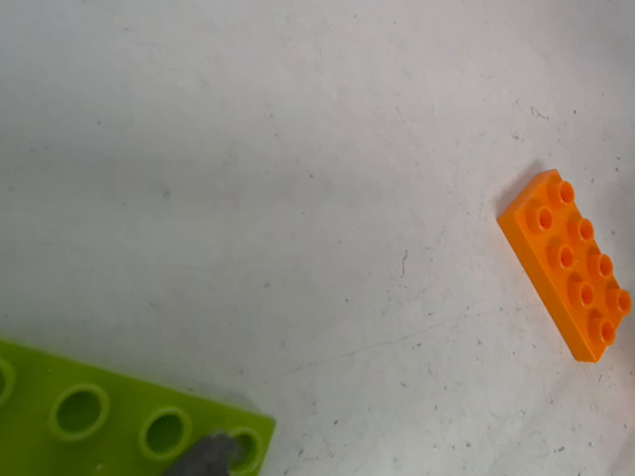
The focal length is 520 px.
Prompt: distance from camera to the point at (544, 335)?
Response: That's 0.185 m.

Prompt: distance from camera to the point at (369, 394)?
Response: That's 0.153 m.

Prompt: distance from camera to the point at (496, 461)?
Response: That's 0.170 m.

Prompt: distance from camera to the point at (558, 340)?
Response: That's 0.188 m.

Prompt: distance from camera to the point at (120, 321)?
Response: That's 0.129 m.

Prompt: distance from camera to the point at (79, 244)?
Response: That's 0.126 m.

